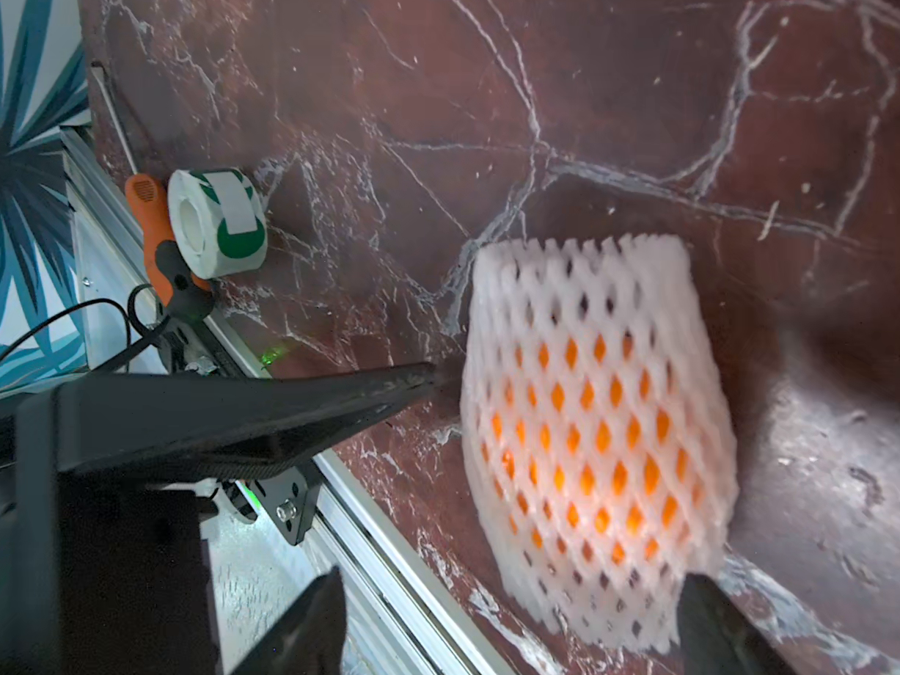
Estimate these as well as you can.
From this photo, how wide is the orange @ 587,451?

I'd say 6.9 centimetres.

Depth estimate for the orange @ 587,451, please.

The orange @ 587,451 sits about 11.4 centimetres away.

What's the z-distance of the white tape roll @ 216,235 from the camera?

Approximately 25.1 centimetres.

